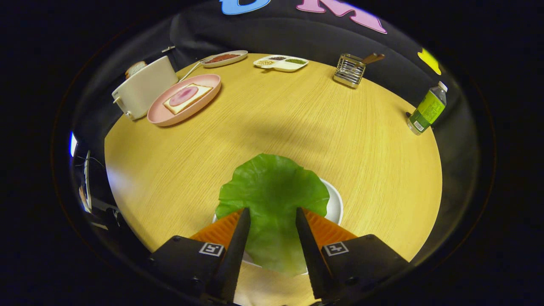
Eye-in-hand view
estimated depth of the point at (x=228, y=154): 20.1 cm
the point at (x=278, y=123) range from camera: 23.0 cm
camera-to-point at (x=364, y=158) distance: 19.0 cm
the point at (x=213, y=166) farther than the point at (x=287, y=256) by: 7.9 cm
range to the point at (x=377, y=205): 15.0 cm
depth reading for the point at (x=332, y=69): 35.9 cm
distance the point at (x=213, y=166) to the point at (x=278, y=123): 13.3 cm
3D dist the point at (x=332, y=69) to the point at (x=287, y=256): 56.6 cm
